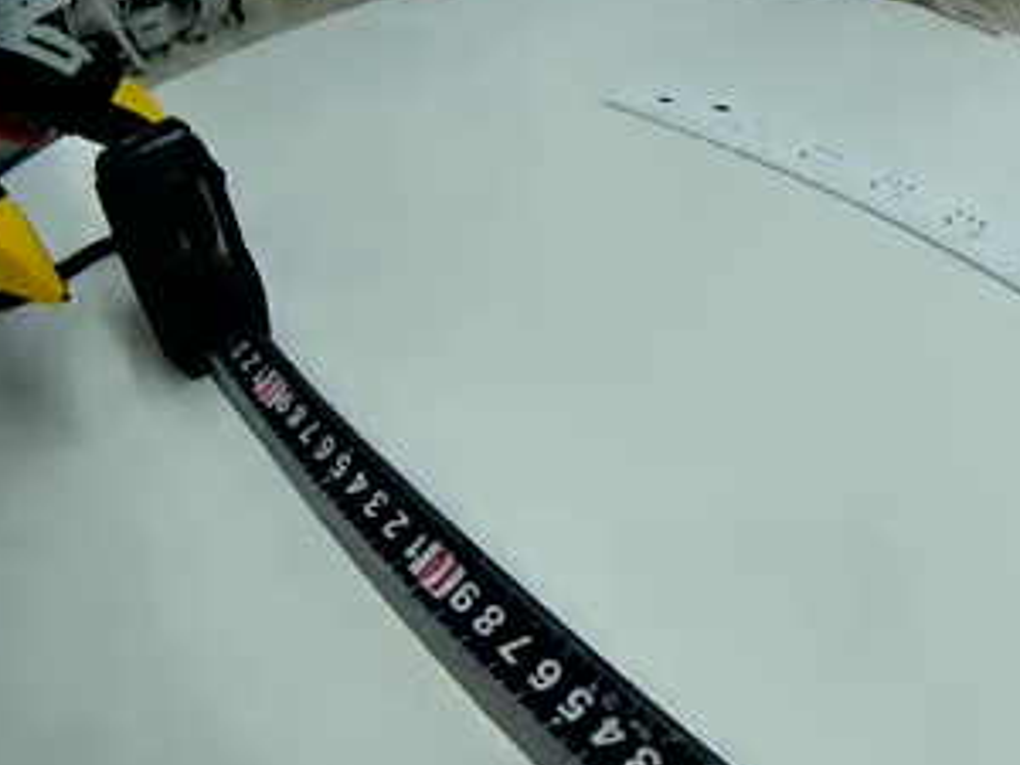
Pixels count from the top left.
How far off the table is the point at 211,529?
Around 0.0 inches
